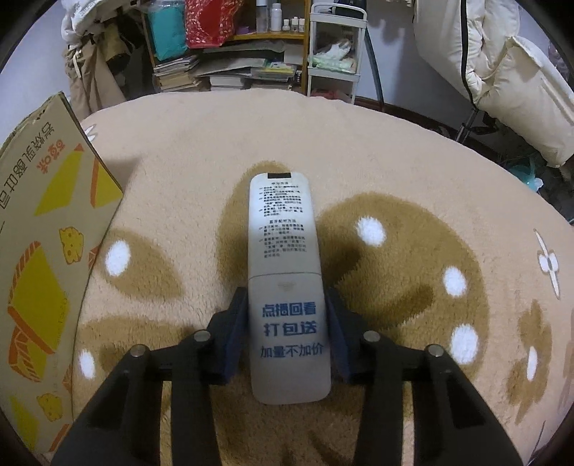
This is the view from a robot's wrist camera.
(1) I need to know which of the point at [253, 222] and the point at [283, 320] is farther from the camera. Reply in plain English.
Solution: the point at [253, 222]
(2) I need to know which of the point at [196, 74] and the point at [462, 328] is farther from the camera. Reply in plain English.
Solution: the point at [196, 74]
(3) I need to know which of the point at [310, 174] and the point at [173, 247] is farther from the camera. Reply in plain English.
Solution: the point at [310, 174]
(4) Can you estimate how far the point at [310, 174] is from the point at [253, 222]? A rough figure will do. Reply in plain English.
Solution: roughly 65 mm
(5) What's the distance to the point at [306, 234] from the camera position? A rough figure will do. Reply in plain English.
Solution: The point at [306, 234] sits about 122 mm away.
